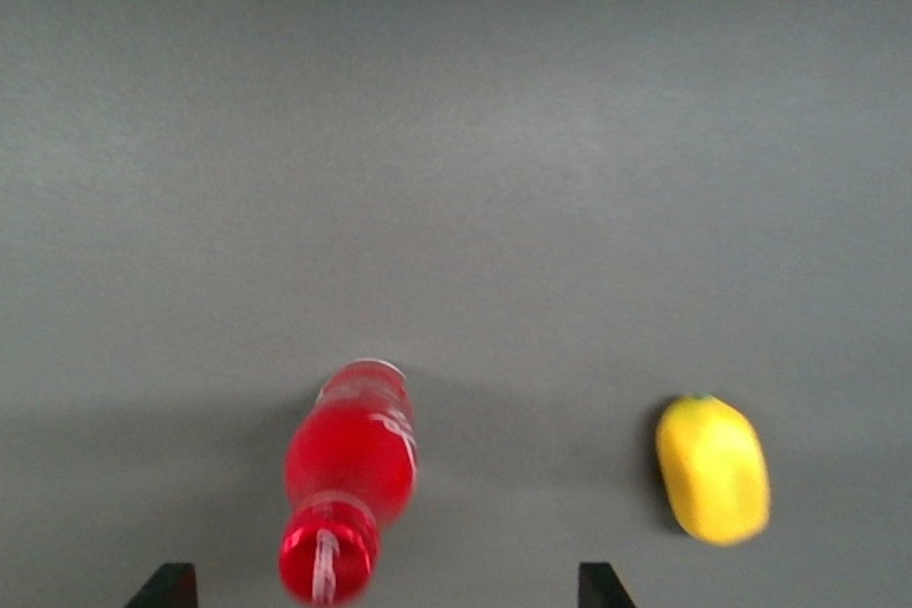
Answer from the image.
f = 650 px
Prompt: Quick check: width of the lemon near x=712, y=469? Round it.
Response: 5 cm

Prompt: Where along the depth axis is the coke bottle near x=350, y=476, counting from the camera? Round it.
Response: Estimated at 22 cm.

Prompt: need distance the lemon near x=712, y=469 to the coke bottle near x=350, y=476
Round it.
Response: 21 cm

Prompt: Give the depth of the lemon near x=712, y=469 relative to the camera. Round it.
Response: Depth: 33 cm.

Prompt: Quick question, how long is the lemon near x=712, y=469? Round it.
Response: My estimate is 8 cm.

